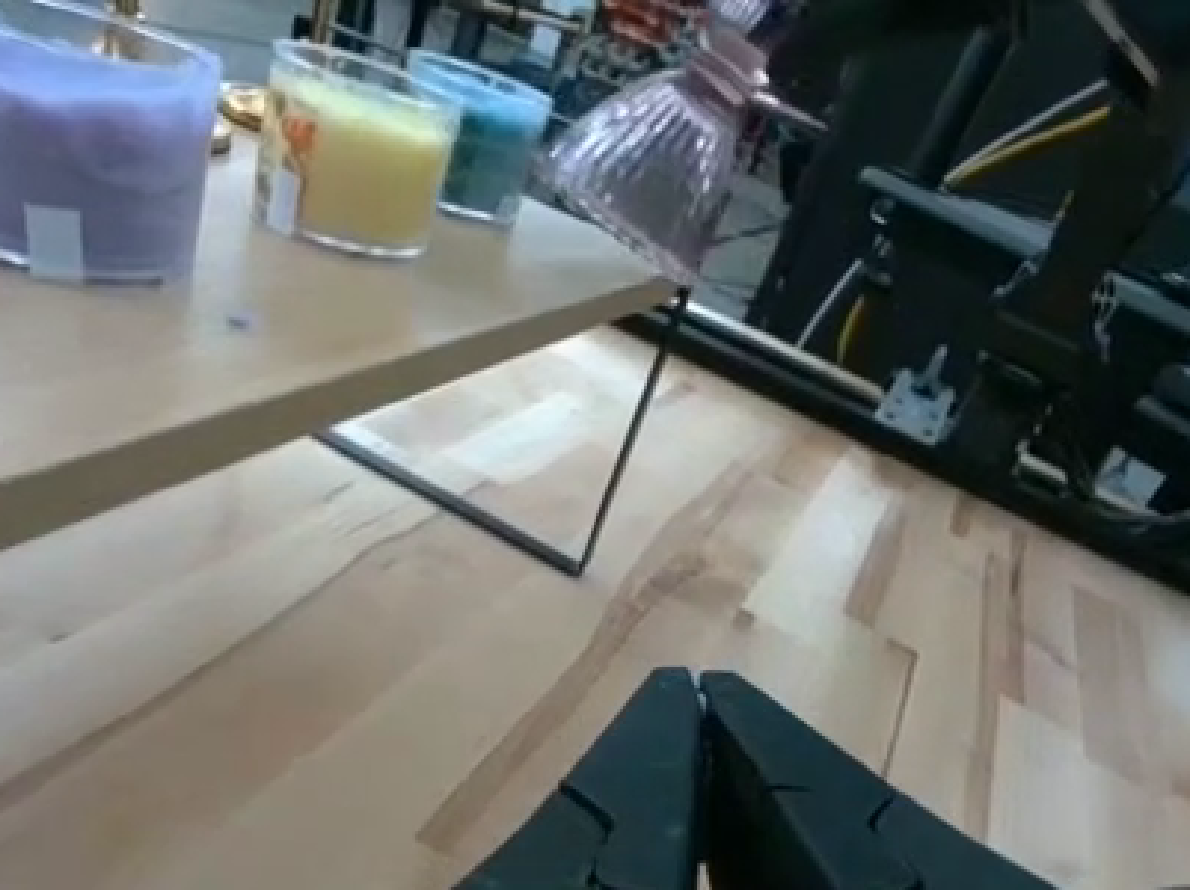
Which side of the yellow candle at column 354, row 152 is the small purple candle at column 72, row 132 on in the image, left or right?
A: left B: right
A

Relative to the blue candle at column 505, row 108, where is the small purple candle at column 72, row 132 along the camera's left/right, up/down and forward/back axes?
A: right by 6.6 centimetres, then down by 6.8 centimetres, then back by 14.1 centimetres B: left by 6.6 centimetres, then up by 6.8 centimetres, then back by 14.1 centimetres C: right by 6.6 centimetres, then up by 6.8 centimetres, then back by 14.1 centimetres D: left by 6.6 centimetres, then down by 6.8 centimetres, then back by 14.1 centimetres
D

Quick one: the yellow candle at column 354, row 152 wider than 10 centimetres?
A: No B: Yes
A

